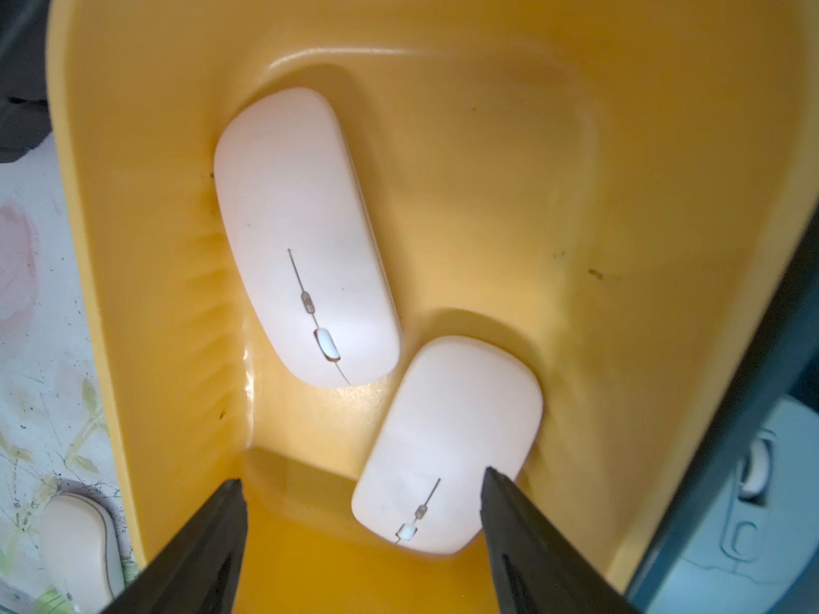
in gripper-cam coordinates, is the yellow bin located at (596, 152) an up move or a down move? up
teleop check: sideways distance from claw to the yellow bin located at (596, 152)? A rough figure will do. right by 73mm
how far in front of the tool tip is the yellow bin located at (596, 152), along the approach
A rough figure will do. 55mm
